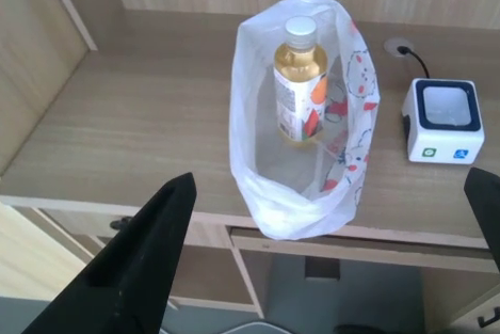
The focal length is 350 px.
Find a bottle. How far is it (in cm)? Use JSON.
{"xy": [300, 53], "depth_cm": 39.2}
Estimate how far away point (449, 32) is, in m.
0.66
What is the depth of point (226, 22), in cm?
67.4
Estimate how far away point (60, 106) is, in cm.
55.1
